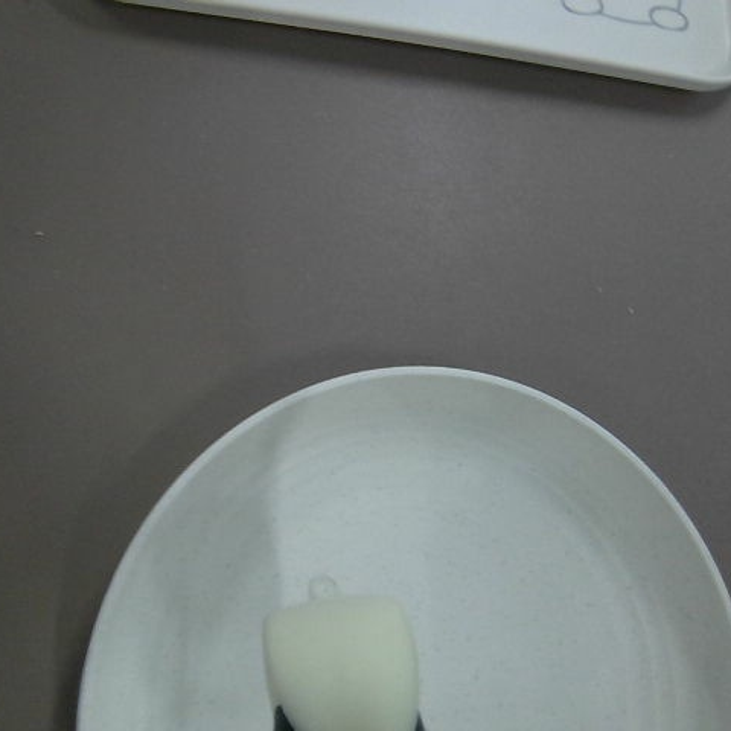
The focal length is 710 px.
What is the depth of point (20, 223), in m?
0.254
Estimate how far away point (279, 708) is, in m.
0.138
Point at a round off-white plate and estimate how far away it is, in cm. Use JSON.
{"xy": [559, 587], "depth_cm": 23.8}
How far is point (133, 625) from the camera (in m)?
0.203
